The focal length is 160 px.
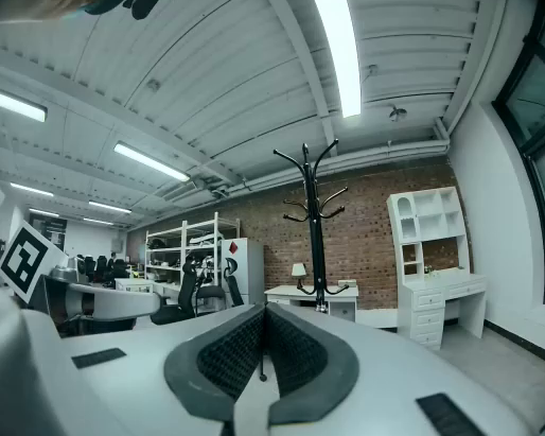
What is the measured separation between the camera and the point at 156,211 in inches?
190.45

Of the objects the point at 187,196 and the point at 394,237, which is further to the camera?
the point at 187,196

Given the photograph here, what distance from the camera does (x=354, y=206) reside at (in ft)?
7.703

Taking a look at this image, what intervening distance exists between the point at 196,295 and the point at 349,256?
2.374 meters

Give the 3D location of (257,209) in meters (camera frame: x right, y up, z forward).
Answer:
(-0.301, 0.168, 3.132)

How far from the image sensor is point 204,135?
2061mm

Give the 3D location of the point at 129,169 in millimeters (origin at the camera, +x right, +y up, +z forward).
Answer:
(-2817, 1002, 2466)

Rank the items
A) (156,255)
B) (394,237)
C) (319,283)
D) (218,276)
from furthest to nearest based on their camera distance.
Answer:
(156,255)
(218,276)
(394,237)
(319,283)

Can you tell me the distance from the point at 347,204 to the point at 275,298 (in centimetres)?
178.2

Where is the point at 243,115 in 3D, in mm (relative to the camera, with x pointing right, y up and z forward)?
(-354, 1295, 1805)

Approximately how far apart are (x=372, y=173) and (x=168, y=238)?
5258 millimetres

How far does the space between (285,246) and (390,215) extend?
5.593 feet

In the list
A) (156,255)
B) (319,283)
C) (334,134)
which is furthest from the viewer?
(156,255)

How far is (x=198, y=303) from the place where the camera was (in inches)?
120.87

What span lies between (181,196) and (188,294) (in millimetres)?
2259

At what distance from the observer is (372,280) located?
2.029 metres

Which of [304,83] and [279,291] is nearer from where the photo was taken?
[304,83]

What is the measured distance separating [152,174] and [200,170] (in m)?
1.116

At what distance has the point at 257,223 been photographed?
3.068 meters

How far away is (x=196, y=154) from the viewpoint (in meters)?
2.329

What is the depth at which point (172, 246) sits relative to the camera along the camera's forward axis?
4.144 meters

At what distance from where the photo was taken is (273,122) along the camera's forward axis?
6.449 feet

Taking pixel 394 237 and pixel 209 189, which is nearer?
pixel 394 237
